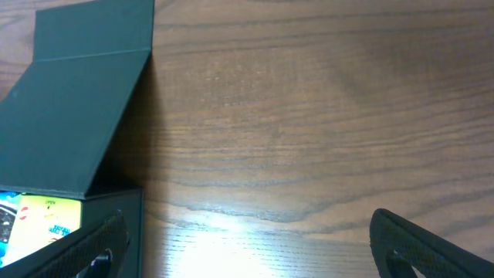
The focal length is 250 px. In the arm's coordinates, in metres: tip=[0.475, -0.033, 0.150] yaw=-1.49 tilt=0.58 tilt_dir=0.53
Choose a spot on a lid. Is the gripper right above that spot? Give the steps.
Lid: at (62, 106)
Spot straight below the gripper: (289, 188)
Gap right in the image ≈ -0.255 m
Gap up in the image ≈ 0.087 m
Image right, in the arm's axes = (cos(yaw), sin(yaw)) = (cos(-1.49), sin(-1.49)) = (0.081, -0.997)
Image up, in the arm's axes = (-sin(yaw), cos(yaw)) = (0.997, 0.081)
Move = gap right × image right + gap up × image up = -0.255 × (0.081, -0.997) + 0.087 × (0.997, 0.081) = (0.066, 0.261) m
Target = tip + move = (0.475, -0.033) + (0.066, 0.261) = (0.541, 0.228) m
Length of the move = √(0.066² + 0.261²) = 0.269 m
Lined up (within 0.02 m)? 0.269 ≥ 0.02, so no
